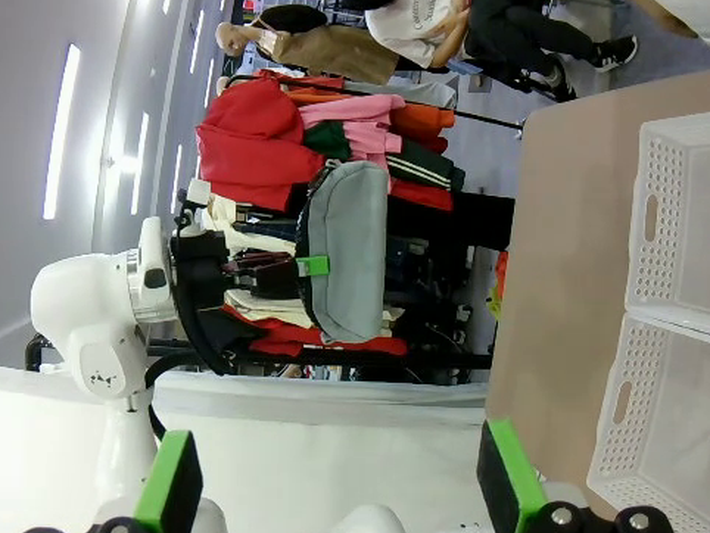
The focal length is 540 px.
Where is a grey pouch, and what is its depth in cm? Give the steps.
Location: (341, 227)
Edges: (337, 340), (344, 164)
Span in pixels = √((344 − 337)² + (340 − 164)²) = 176 px
True span ≈ 20.9 cm
Distance = focal length × true span / span in pixels = 540 × 20.9 / 176 = 64.1 cm
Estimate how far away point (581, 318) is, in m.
0.728
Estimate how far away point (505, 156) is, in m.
2.696
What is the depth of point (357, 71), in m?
2.937
